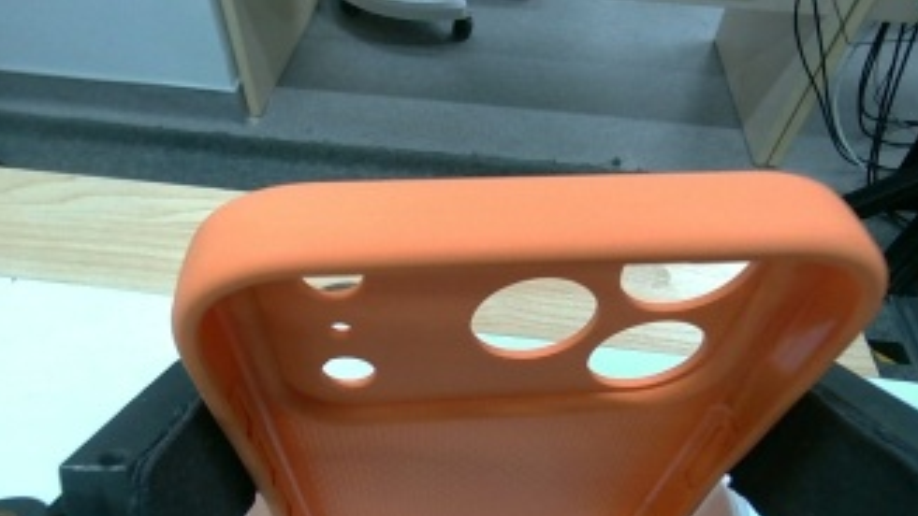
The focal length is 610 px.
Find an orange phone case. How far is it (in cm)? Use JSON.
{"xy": [509, 419], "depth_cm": 8.4}
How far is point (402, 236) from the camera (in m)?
0.053
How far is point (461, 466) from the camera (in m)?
0.094
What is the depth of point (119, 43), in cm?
127.6
